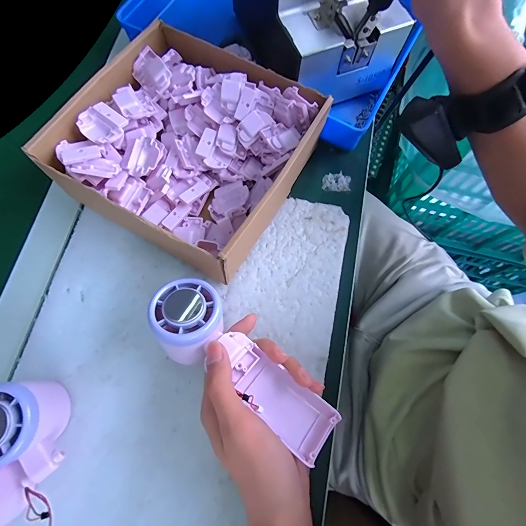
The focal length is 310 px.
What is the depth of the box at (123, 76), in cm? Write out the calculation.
Opposite edges: (83, 85), (285, 201)
Real size ≈ 23.2 cm
Apparent size = √((285 − 83)² + (201 − 85)²) = 233 px
Distance = focal length × real size / apparent size = 310 × 23.2 / 233 = 30.9 cm
